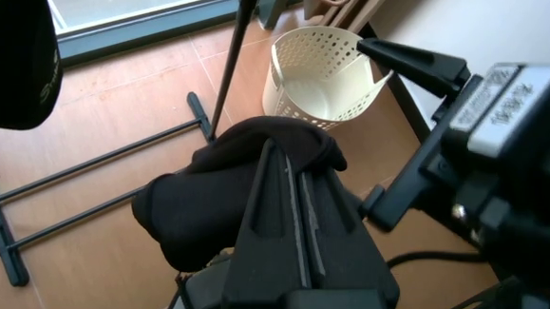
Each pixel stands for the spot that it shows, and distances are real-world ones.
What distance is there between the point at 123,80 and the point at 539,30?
147.1cm
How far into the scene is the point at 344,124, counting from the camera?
148.5cm
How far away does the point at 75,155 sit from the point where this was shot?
107.1cm
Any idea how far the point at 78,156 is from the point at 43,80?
70.6cm
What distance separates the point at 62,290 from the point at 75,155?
44.2cm
